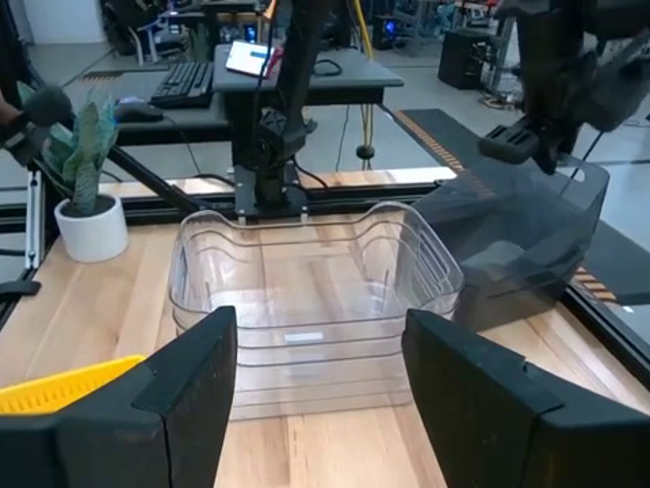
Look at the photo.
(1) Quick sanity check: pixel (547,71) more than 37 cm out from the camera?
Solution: Yes.
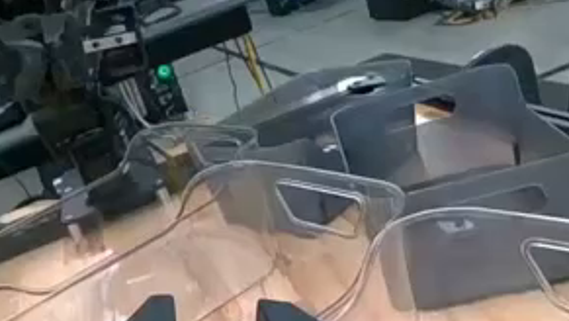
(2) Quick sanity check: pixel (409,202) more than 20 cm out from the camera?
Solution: Yes.
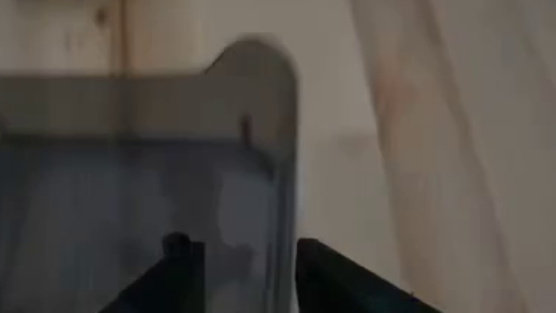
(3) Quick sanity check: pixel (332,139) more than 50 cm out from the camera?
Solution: No.
